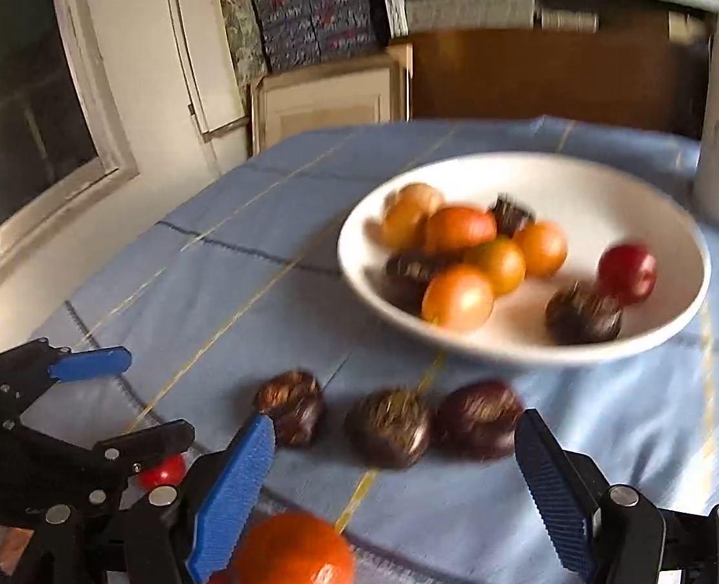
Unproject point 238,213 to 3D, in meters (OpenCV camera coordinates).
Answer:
(-0.144, -0.093, 0.452)

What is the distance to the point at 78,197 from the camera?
3.501 feet

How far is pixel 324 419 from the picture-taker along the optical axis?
20.1 centimetres

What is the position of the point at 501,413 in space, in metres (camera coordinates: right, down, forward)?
(0.062, 0.053, 0.162)

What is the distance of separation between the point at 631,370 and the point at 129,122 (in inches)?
56.73

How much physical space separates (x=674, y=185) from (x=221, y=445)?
48.0 centimetres

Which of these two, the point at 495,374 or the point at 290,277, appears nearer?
the point at 495,374

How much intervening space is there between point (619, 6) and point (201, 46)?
4.538 feet

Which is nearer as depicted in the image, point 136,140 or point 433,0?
point 433,0

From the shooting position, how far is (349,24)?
1179 mm

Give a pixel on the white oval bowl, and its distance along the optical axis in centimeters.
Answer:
(679, 318), 15.1 centimeters

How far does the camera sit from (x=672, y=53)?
2.150ft

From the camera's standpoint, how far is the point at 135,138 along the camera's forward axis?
3.703 ft

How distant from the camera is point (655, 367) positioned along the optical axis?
0.174m

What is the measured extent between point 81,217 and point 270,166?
0.874m

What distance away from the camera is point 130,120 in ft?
3.586

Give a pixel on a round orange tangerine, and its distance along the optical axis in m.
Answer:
[295, 564], 0.112 m

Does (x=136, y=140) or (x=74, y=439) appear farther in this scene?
(x=136, y=140)

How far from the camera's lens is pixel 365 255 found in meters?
0.278
